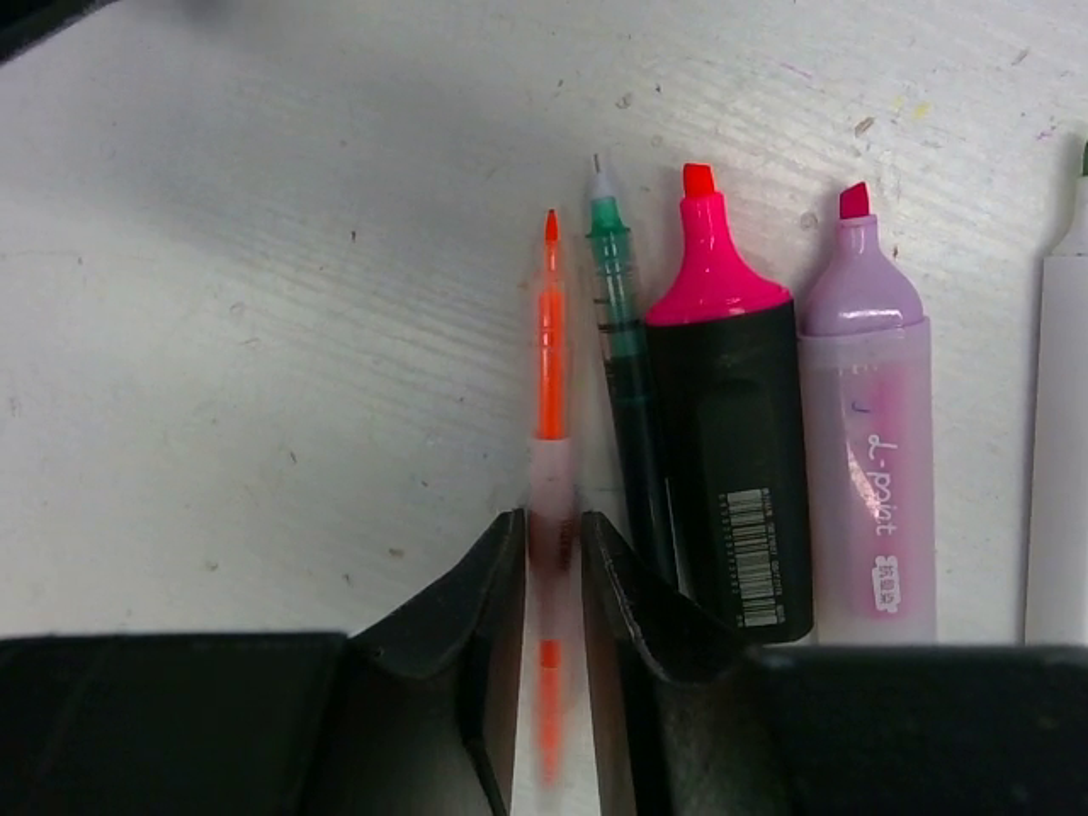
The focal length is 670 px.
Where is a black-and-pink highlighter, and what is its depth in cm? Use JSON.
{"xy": [719, 330], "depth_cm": 12.0}
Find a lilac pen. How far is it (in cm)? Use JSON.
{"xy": [867, 390], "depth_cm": 12.2}
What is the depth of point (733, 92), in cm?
12.2
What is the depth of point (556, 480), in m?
0.146
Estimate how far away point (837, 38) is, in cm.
11.7
